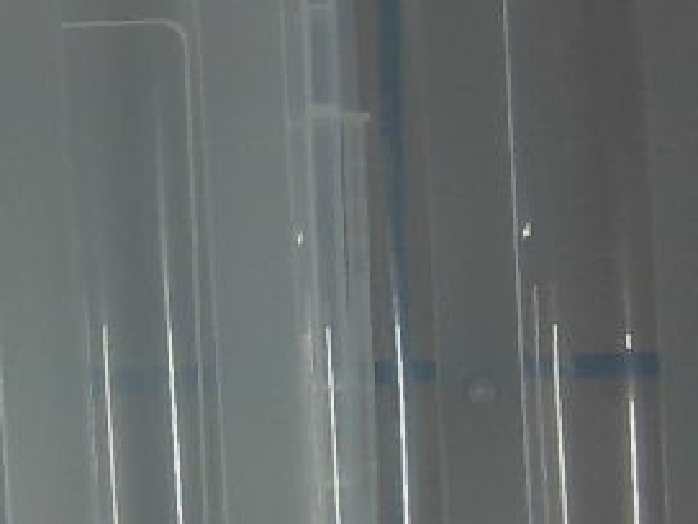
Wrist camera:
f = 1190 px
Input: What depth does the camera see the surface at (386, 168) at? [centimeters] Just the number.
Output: 51.6
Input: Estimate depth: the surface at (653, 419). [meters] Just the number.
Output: 0.529
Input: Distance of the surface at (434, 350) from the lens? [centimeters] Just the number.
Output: 51.8
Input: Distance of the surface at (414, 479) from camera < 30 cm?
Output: No
